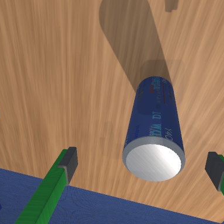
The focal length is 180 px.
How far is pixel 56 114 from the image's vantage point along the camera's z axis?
1.037ft

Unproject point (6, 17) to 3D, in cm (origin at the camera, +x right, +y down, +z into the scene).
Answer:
(-13.8, -12.4, 24.2)

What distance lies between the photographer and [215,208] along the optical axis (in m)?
0.369

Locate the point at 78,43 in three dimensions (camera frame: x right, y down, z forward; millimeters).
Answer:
(-44, -91, 239)

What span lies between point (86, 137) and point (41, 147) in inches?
4.28

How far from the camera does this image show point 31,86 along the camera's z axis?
295 mm

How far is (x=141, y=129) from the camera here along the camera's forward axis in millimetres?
144

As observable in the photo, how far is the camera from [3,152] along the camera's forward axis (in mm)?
411

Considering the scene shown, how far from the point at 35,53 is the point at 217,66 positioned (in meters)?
0.249

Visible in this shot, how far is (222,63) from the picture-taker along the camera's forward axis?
21.0 centimetres

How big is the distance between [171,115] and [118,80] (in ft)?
0.375

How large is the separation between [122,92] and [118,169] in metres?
0.181

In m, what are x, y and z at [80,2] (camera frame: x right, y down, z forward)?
(-0.036, -0.130, 0.211)

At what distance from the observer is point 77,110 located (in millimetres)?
301

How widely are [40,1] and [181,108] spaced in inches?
9.22

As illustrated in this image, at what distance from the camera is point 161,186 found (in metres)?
0.365

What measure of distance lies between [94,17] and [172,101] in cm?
13.9

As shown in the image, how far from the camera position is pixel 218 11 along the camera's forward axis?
18.3 cm
